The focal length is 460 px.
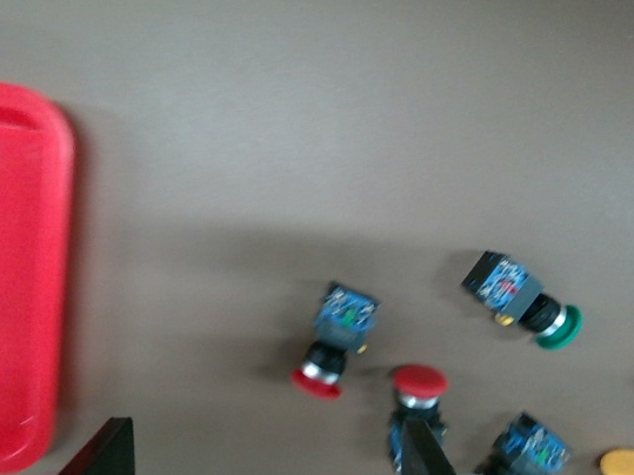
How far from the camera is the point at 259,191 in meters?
0.324

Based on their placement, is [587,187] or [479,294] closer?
[479,294]

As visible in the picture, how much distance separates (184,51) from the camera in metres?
0.308

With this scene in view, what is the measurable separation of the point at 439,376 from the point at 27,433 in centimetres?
29.7

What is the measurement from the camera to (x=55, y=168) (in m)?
0.282

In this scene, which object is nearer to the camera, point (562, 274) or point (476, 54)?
point (476, 54)

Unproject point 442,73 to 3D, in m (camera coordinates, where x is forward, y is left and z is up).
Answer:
(0.326, -0.088, 0.114)

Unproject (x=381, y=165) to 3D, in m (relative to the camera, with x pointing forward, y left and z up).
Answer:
(0.330, -0.046, 0.051)

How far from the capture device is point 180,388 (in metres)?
0.335

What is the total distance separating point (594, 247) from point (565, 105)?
0.357 ft

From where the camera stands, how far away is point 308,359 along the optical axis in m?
0.318

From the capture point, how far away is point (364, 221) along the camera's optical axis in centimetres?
33.4

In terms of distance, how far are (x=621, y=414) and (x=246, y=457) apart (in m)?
0.305

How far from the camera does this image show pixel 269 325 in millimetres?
336

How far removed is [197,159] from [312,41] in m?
0.112

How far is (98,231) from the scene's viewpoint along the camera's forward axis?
12.42 inches

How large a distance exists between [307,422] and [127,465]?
0.743 ft

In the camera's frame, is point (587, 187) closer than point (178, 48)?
No

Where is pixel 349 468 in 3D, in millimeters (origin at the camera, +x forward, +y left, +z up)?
(356, -26, -184)

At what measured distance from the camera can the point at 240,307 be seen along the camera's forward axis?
0.332 meters

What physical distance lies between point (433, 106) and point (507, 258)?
0.389ft
